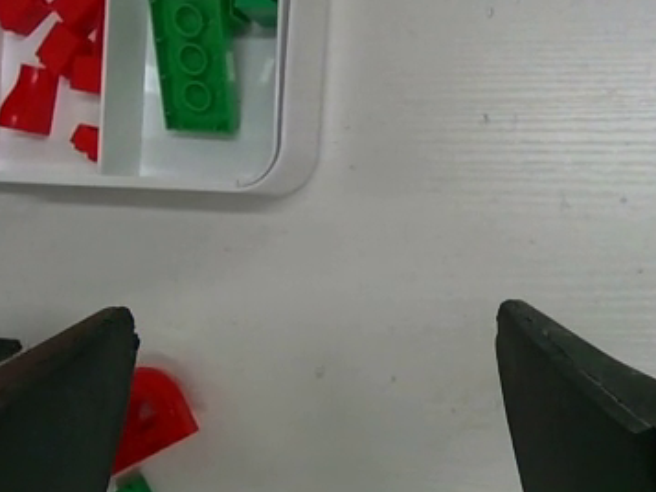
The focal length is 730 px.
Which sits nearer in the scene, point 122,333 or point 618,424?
point 618,424

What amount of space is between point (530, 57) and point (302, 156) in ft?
0.332

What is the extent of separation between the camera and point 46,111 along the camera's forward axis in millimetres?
342

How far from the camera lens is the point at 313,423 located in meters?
0.319

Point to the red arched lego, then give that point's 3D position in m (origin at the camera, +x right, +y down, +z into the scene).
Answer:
(153, 415), at (-0.077, 0.074, 0.322)

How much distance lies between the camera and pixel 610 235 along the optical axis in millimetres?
285

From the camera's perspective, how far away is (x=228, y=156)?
1.054 feet

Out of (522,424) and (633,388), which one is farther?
(522,424)

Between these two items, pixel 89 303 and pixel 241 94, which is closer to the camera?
pixel 241 94

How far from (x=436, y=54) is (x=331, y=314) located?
119mm

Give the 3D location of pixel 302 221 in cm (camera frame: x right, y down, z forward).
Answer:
(-1.1, -1.1, 31.9)

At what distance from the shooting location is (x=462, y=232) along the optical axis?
0.300m

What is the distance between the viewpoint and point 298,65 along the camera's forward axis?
28.3 cm

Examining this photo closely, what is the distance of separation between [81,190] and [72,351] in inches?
9.75

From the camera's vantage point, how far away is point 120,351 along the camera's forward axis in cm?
13.9

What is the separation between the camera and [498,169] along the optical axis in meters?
0.296

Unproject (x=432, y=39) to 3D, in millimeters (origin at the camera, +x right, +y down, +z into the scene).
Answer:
(44, -87, 302)

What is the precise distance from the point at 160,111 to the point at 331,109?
0.260 ft
